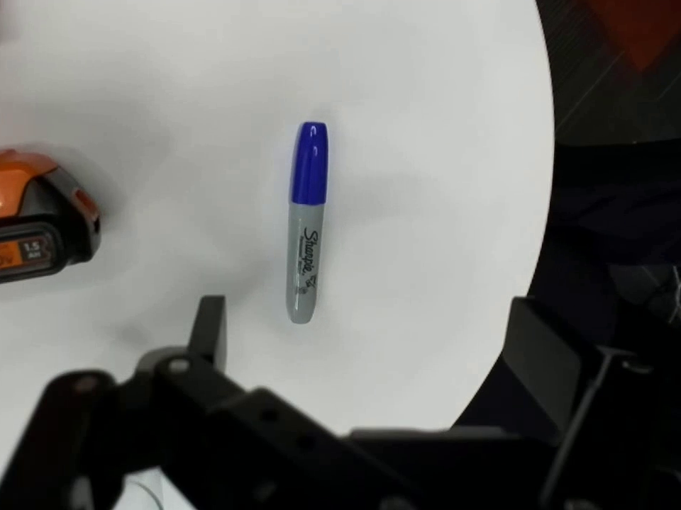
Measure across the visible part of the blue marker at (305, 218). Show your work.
Real size ≈ 13.4 cm
Endpoints: (297, 323), (314, 122)
Size in pixels = sqrt((314 - 297)^2 + (323 - 122)^2) = 202 px
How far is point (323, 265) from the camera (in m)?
0.357
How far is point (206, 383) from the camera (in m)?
0.109
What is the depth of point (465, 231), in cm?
37.1
